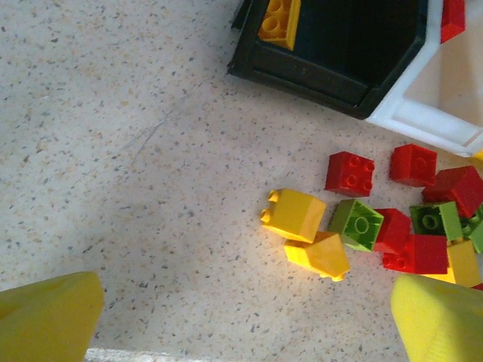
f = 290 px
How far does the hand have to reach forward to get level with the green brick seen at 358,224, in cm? approx. 13.1 centimetres
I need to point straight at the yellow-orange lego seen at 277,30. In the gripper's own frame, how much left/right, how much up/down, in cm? 2.2 centimetres to the right and 7.4 centimetres up
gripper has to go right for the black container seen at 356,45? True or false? true
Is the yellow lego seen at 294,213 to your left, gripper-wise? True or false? false
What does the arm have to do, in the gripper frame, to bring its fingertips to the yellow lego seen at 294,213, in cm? 3.5 centimetres to the right, 4.3 centimetres down and 11.0 centimetres forward
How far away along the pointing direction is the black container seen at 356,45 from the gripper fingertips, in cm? approx. 21.6 centimetres
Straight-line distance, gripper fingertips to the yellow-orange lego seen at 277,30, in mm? approx. 194 millimetres
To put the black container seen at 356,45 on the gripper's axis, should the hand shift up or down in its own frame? up
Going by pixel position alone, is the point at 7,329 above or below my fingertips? below
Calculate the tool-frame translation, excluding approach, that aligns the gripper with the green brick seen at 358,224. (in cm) 9.1 centimetres to the right and 6.8 centimetres down
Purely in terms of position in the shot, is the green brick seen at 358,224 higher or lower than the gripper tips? higher
